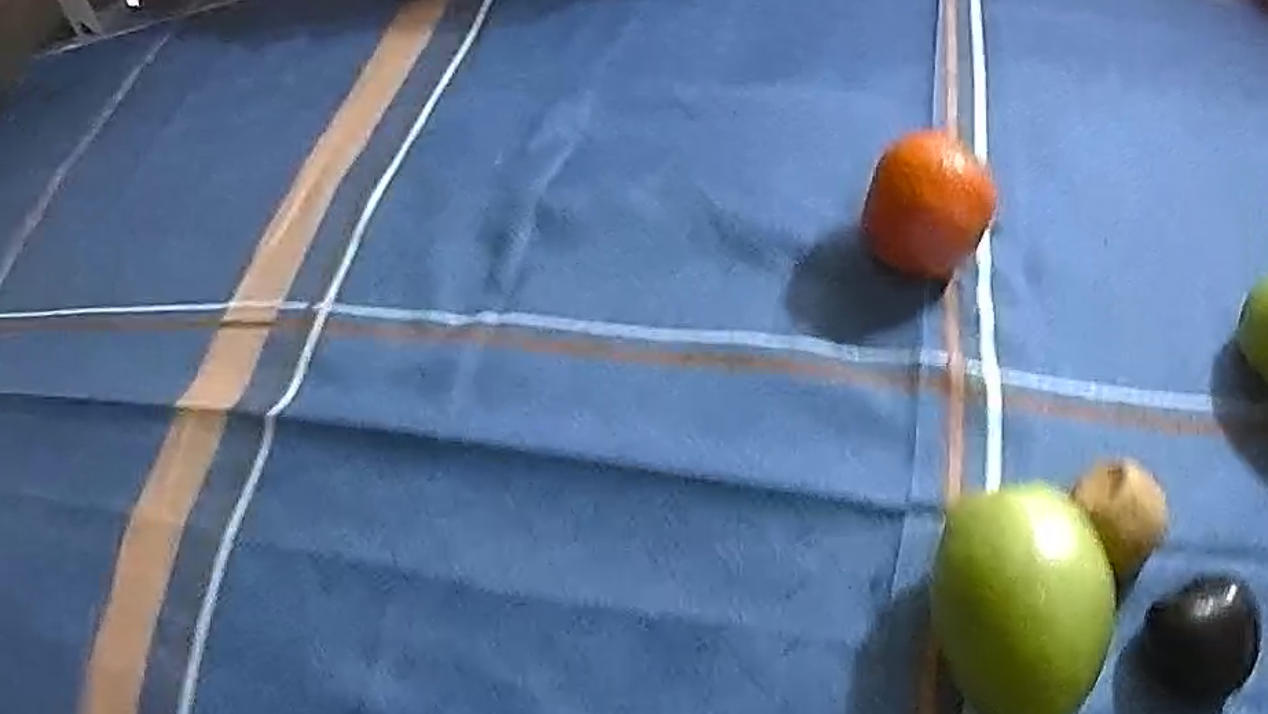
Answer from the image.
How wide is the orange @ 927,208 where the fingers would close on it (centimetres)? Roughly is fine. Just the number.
3

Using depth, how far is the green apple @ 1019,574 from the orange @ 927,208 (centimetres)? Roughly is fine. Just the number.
10

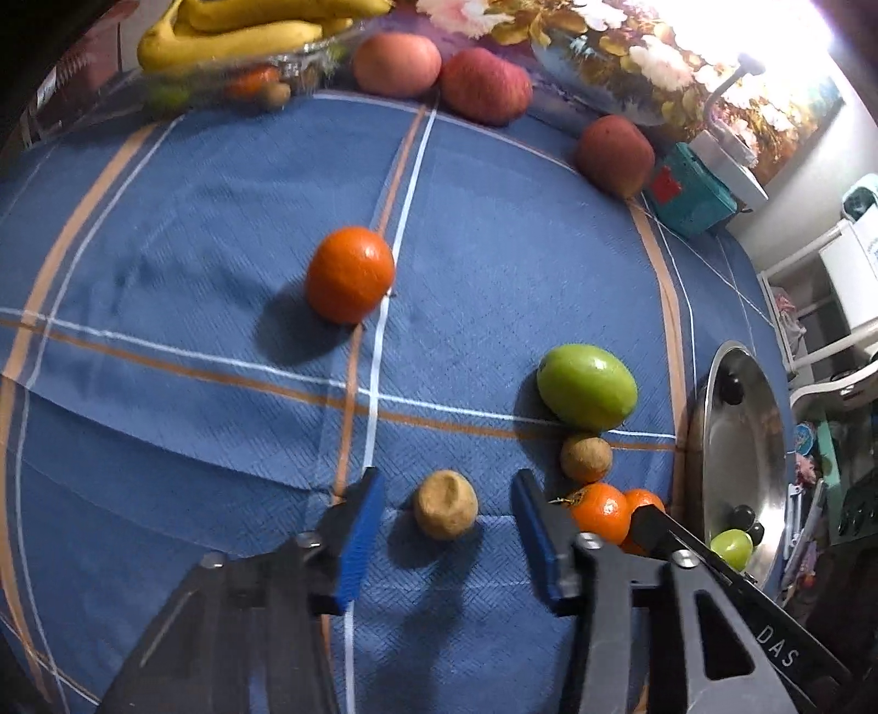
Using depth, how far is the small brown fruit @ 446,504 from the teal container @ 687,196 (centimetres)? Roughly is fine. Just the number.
36

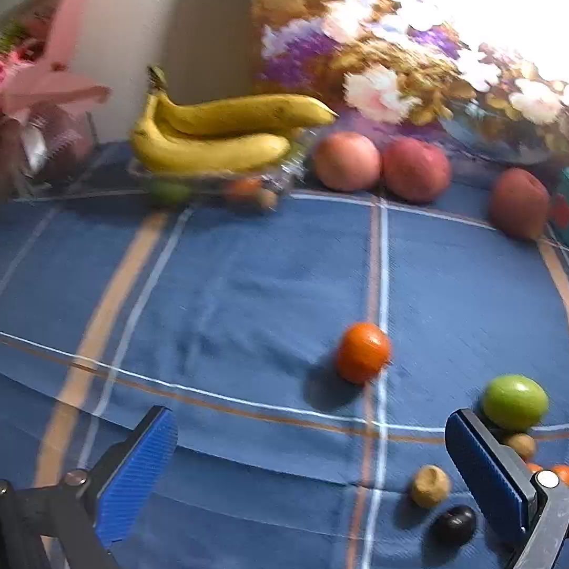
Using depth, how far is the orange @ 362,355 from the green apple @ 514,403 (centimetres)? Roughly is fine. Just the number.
11

